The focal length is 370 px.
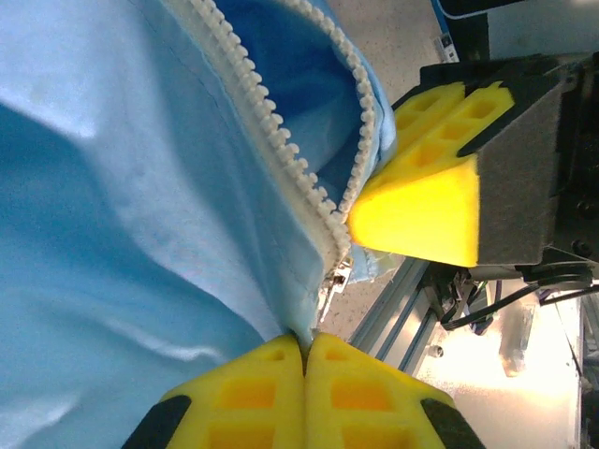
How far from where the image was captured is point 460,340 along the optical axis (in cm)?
40.7

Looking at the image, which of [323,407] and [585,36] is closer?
[323,407]

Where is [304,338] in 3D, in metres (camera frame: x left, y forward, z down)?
(-0.001, 0.089, 0.028)

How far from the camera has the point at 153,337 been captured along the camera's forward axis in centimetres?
17.0

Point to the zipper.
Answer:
[282, 140]

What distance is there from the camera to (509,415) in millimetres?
473

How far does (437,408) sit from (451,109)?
96mm

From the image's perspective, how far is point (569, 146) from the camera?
120mm

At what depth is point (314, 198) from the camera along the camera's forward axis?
0.307 feet

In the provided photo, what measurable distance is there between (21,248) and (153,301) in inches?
2.23

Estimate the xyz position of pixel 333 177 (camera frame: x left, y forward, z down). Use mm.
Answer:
(-10, 105, -13)

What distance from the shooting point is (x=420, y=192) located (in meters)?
0.101

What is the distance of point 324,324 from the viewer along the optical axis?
259 mm

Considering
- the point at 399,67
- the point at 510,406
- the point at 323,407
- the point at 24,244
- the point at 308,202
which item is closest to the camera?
the point at 323,407

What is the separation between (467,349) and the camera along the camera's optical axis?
0.418 metres

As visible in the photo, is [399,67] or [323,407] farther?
[399,67]

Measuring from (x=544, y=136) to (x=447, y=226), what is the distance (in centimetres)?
3.8

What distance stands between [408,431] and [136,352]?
145 millimetres
